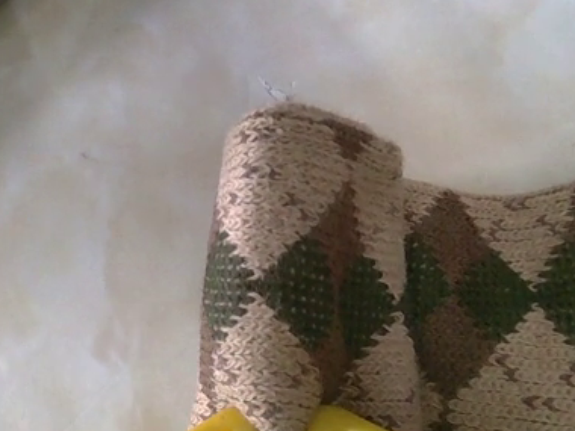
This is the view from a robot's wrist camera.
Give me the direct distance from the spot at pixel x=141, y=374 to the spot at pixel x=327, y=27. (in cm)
8.9 centimeters
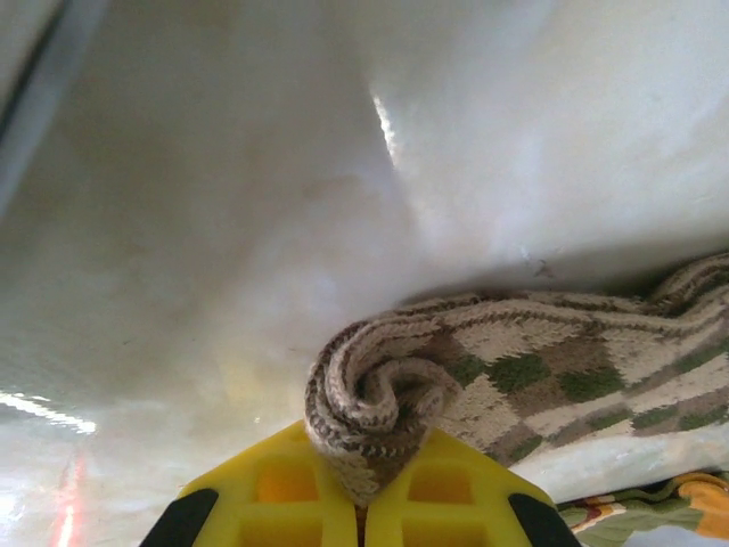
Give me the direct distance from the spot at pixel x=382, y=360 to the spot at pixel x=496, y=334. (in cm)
2.1 centimeters
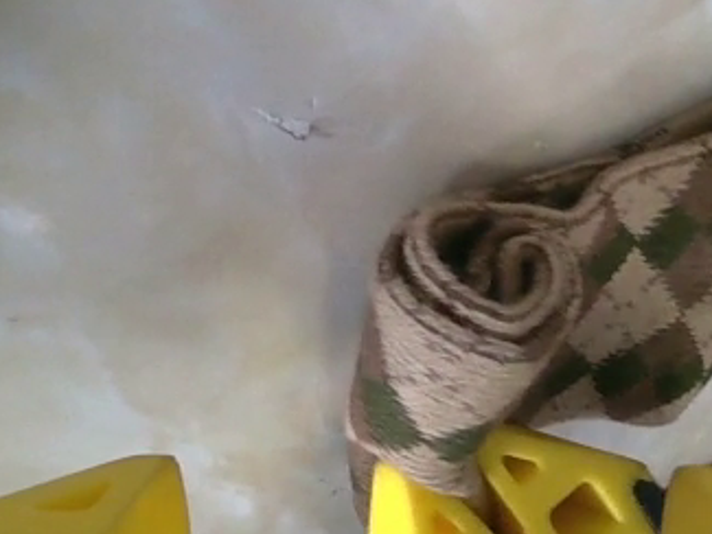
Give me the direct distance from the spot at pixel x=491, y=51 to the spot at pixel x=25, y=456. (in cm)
9.5 centimeters
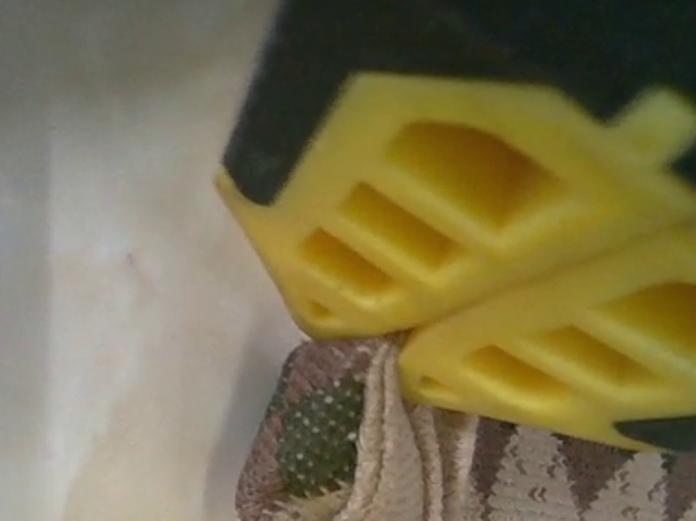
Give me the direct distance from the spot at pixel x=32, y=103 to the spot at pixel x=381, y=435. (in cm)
5.5 centimeters
